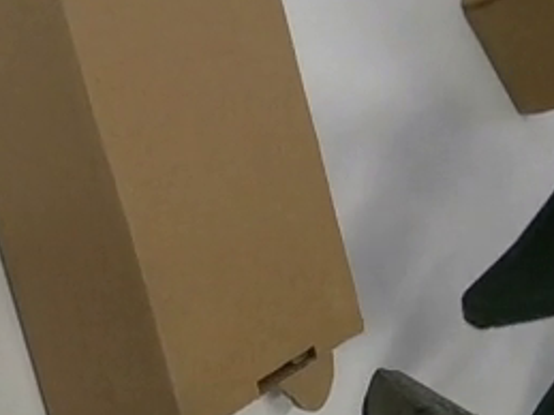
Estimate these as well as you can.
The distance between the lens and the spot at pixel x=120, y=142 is 7.8 inches.
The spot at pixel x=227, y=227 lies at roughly 8.9 inches from the camera.
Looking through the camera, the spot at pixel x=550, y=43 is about 20.5 inches away.
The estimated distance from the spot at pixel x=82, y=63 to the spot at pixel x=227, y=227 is 2.4 inches.
